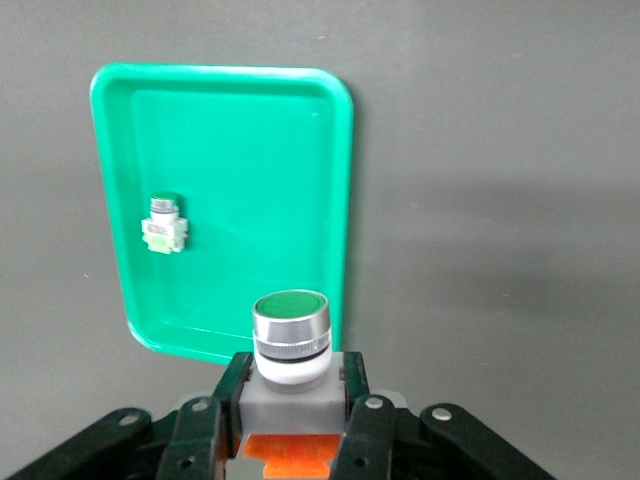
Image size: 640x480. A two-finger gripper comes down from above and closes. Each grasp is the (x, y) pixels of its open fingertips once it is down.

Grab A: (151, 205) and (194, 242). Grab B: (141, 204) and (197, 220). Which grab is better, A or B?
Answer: A

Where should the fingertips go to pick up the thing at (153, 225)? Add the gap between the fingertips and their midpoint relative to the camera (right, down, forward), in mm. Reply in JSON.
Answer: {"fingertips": [[166, 182], [170, 256]], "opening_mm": 90, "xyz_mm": [-177, -27, 444]}

